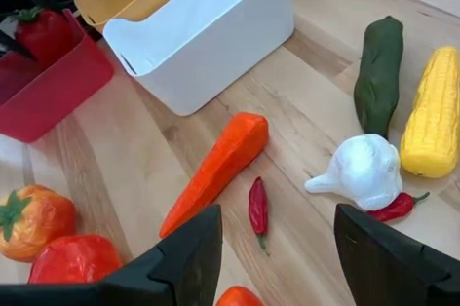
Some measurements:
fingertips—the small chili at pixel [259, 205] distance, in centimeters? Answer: The gap is 16.6 centimetres.
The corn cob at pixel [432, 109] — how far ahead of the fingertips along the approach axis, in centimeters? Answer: The corn cob at pixel [432, 109] is 13.9 centimetres ahead.
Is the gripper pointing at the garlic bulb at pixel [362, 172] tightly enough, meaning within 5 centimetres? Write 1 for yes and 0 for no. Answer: 0
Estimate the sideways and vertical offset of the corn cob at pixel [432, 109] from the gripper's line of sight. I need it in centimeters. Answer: 12.6 centimetres to the right and 1.2 centimetres up.
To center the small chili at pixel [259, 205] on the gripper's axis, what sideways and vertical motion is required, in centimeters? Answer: The sideways and vertical offset from the gripper's axis to the small chili at pixel [259, 205] is 0.1 centimetres to the left and 7.2 centimetres down.
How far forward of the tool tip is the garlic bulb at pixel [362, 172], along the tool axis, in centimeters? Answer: About 10.2 centimetres.
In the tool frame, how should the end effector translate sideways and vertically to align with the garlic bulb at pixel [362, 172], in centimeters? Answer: To center the garlic bulb at pixel [362, 172] on the tool axis, the gripper moves 6.5 centimetres to the right and 2.3 centimetres down.
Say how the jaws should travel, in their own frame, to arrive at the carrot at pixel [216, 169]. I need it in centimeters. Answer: The TCP reaches the carrot at pixel [216, 169] after a tool-frame translation of 4.0 centimetres to the left, 5.0 centimetres down and 17.7 centimetres forward.
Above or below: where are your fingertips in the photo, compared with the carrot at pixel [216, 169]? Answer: In the photo, the fingertips are below the carrot at pixel [216, 169].
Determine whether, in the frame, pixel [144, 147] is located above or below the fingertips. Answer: Pixel [144, 147] appears above the fingertips in the frame.
